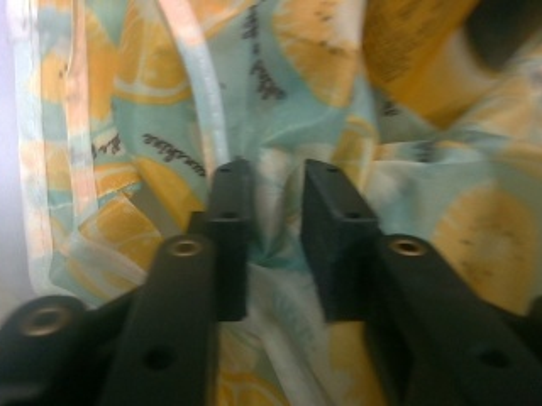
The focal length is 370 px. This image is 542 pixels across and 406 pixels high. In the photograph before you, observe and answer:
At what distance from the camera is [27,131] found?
120 millimetres

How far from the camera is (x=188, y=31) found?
0.329 ft

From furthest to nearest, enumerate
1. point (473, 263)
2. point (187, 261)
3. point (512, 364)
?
1. point (473, 263)
2. point (187, 261)
3. point (512, 364)

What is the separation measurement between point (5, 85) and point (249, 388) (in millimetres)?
144

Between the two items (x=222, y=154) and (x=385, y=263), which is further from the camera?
(x=222, y=154)

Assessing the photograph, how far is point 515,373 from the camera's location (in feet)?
0.155

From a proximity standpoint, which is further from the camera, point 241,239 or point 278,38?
point 278,38

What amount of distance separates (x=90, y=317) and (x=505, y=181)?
106 mm

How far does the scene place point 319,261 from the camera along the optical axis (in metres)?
0.087

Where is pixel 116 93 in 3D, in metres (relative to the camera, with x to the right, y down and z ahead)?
(-0.047, -0.033, 0.109)

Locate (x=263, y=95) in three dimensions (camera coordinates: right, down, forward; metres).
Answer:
(-0.002, -0.030, 0.102)

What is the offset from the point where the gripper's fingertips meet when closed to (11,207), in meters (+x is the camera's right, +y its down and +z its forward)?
(-0.091, 0.006, 0.016)

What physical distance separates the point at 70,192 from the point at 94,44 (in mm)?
52

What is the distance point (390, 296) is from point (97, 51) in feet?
0.379

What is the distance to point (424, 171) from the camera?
0.315 feet

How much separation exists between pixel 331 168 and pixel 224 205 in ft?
0.101

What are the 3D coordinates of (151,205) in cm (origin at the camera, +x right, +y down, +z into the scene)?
(-3.6, 0.1, 11.0)

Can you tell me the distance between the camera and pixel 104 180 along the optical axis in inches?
4.18

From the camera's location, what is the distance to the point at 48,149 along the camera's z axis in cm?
11.5

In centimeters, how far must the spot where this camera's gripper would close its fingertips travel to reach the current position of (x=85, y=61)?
7.2

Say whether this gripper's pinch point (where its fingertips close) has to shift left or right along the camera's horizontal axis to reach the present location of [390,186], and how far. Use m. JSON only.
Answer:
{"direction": "right", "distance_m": 0.031}

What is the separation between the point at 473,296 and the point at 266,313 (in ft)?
0.163

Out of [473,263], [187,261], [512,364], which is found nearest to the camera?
[512,364]

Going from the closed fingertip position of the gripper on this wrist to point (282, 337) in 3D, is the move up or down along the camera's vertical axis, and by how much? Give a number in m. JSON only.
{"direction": "down", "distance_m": 0.039}

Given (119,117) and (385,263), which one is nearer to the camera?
(385,263)

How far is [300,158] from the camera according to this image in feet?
0.335

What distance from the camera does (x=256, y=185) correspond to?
101 mm
